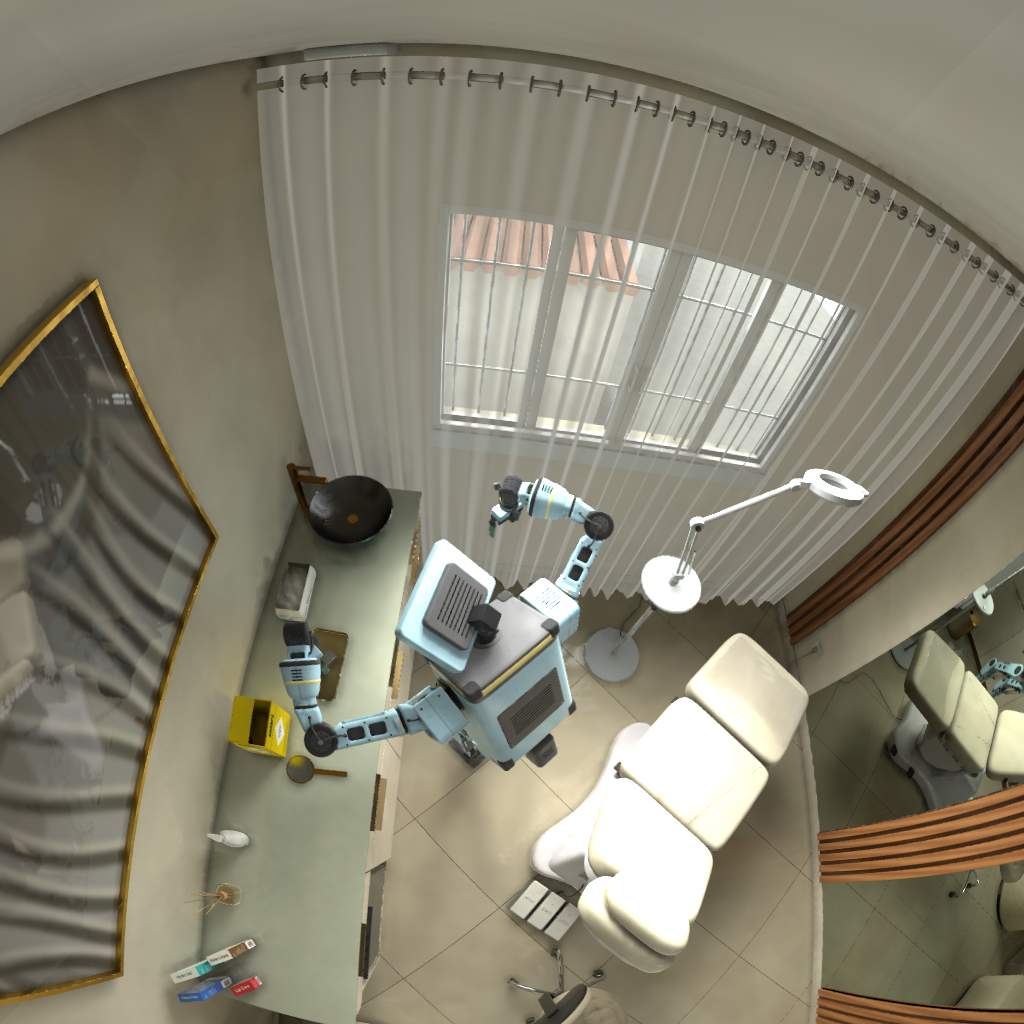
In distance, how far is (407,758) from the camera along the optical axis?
2.211 m

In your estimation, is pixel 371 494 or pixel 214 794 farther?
pixel 371 494

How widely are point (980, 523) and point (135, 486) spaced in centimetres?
292.6

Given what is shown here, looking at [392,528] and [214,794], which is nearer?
[214,794]

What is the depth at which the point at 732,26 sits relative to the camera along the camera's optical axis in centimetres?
9.8

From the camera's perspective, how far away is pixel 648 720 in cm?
247.4

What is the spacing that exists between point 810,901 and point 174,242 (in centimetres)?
395.4

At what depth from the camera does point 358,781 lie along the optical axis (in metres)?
1.342

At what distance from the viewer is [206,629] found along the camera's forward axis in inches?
48.15

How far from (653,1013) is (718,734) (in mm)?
1635

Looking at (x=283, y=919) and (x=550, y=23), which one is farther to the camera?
(x=283, y=919)

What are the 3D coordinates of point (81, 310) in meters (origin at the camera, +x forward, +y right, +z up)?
(0.574, -0.770, 0.361)

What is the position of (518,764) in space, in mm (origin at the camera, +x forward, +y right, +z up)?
(2265, 33, -1294)

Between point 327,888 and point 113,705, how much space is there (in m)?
0.875

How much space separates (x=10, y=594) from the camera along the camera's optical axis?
18.94 inches

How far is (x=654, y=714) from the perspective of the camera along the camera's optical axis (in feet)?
8.194

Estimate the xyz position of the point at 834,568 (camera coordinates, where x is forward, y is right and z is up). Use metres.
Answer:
(2.466, 1.936, -0.339)

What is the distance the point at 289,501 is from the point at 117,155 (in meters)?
1.484

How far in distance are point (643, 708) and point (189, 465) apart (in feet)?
8.086

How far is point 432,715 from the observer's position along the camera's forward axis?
1258mm

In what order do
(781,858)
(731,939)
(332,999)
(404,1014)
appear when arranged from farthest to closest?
(781,858) > (731,939) > (404,1014) > (332,999)

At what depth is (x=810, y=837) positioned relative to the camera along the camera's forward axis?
2053mm

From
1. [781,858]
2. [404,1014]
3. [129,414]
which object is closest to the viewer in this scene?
[129,414]
